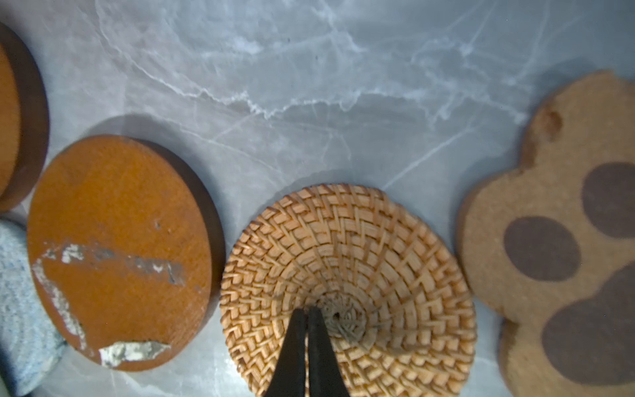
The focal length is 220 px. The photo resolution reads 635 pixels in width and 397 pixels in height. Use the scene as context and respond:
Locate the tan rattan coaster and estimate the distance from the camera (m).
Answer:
(346, 261), 0.092 m

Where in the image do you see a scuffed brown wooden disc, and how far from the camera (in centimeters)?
(116,247), 10.7 centimeters

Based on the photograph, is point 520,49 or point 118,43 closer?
point 520,49

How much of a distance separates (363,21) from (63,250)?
0.175m

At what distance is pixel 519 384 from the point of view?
8.4 cm

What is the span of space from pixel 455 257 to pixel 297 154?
7.5 centimetres

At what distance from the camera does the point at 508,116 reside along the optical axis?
0.082m

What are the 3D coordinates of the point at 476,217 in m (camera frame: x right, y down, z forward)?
(0.060, 0.009, 0.080)

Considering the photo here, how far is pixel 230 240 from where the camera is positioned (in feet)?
0.353

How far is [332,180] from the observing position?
96 mm

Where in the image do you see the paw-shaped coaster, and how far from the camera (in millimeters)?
(556, 241), 76 millimeters

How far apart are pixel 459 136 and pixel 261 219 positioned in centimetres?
8.6

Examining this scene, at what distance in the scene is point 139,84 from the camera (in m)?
0.111

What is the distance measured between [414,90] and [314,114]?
0.132ft

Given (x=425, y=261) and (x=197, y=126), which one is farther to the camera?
(x=197, y=126)

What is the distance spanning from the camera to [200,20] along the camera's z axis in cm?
10.3

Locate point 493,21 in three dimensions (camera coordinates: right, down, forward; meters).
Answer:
(0.067, -0.058, 0.081)

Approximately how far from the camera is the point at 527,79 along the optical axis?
3.14 inches

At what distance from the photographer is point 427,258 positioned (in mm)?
85
